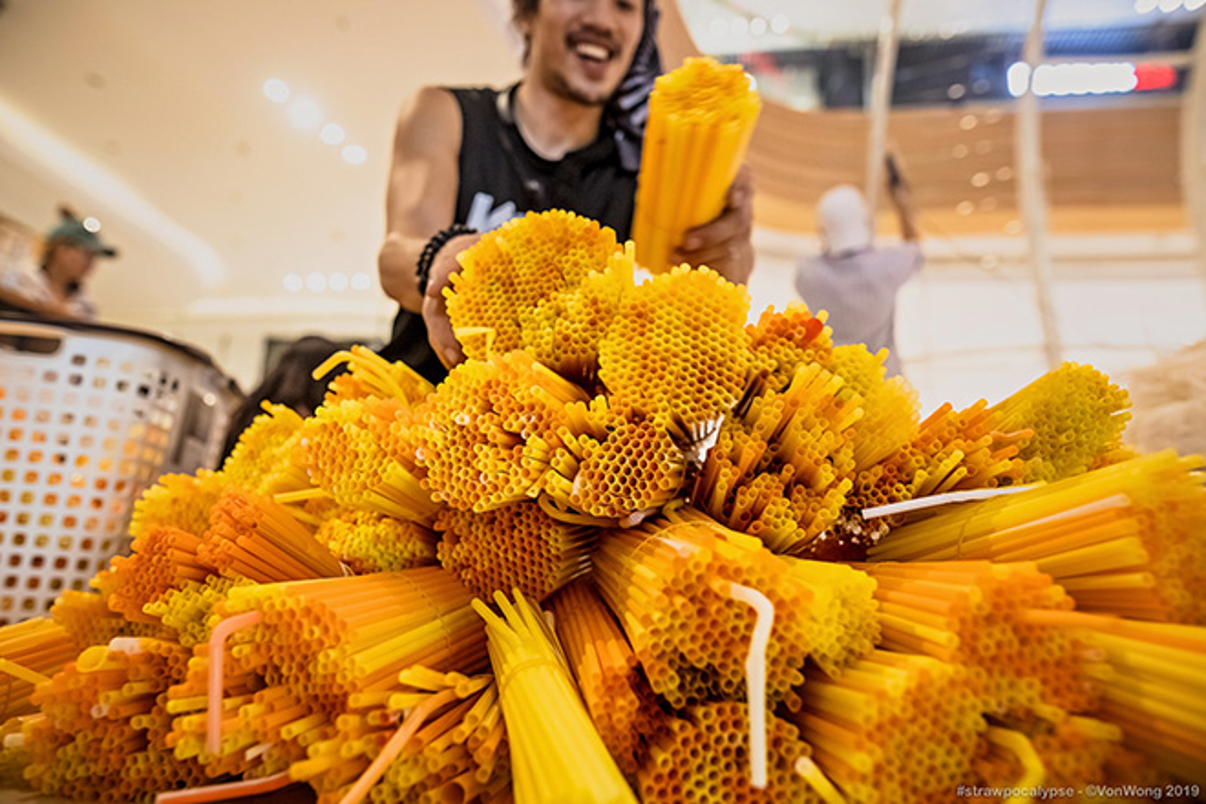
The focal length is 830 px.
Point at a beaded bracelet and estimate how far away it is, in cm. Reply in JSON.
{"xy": [435, 249], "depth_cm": 83.3}
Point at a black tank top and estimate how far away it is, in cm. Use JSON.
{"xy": [516, 194], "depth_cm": 117.6}
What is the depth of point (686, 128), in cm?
80.3
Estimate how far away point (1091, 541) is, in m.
0.56
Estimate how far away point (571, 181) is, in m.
1.19
